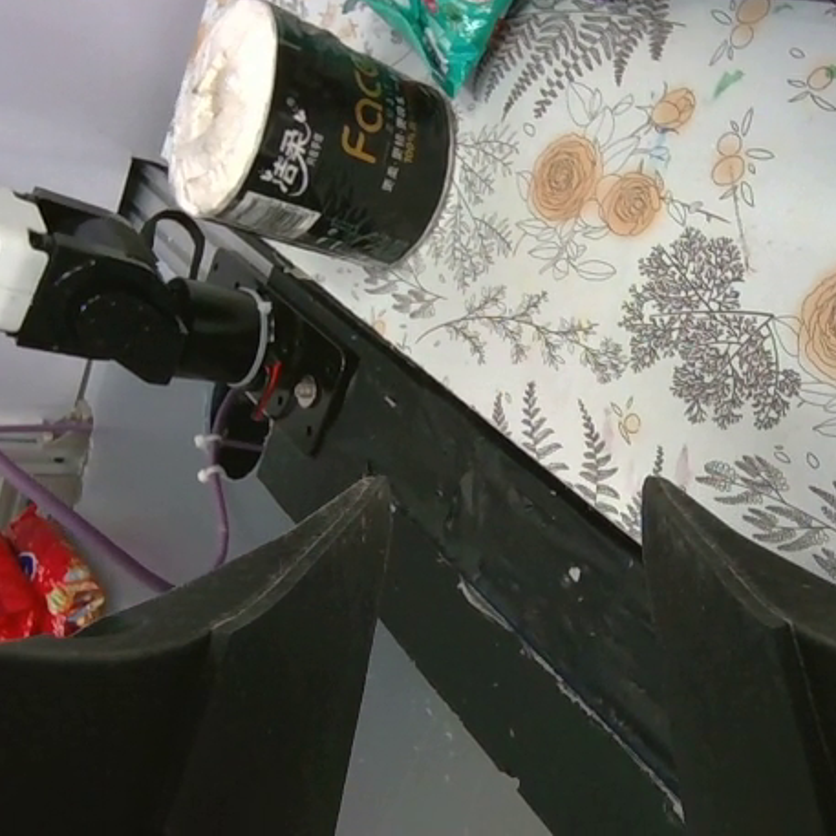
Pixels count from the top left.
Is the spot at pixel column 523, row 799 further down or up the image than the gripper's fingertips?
Down.
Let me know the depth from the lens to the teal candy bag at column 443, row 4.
About 0.340 m.
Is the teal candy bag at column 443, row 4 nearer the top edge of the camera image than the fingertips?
Yes.
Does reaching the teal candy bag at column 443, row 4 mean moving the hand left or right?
Left.
